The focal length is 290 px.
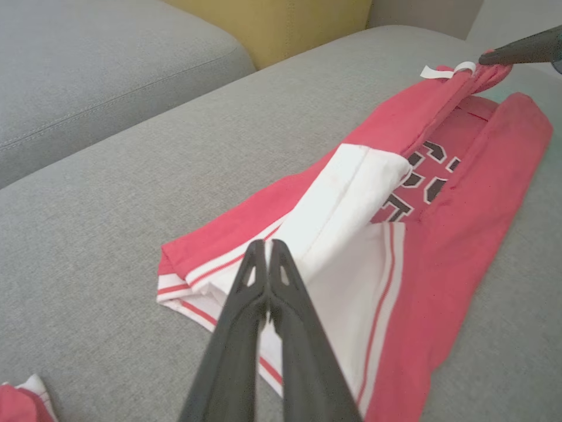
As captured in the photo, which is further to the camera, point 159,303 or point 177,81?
point 177,81

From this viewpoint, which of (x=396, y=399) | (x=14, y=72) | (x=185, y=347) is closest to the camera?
(x=396, y=399)

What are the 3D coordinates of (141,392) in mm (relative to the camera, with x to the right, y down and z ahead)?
(-81, 106, 155)

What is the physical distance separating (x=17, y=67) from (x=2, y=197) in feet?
1.003

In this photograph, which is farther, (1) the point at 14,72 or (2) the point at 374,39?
(2) the point at 374,39

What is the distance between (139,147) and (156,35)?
0.348 meters

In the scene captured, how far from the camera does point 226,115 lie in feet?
1.123

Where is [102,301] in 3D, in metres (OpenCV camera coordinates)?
(-0.123, 0.062, 0.187)

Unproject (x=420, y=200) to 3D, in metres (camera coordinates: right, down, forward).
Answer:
(0.118, -0.008, 0.249)

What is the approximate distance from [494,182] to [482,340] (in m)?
0.152

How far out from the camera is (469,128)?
0.317m

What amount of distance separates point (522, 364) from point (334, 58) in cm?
44.6

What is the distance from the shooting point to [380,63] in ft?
1.461

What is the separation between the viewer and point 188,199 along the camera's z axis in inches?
9.82

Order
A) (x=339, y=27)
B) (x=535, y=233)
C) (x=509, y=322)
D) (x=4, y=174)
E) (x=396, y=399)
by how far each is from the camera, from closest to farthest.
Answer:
(x=396, y=399)
(x=509, y=322)
(x=535, y=233)
(x=4, y=174)
(x=339, y=27)

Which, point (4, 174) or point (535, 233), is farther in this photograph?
point (4, 174)

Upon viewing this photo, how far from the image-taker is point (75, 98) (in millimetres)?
412

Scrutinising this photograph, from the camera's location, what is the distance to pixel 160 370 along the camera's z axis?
16.3 cm

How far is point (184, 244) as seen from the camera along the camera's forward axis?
0.208 metres

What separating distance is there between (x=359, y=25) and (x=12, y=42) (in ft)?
2.337

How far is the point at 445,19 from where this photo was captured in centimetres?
65.0

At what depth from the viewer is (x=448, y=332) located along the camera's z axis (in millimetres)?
183

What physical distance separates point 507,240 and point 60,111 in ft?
1.846
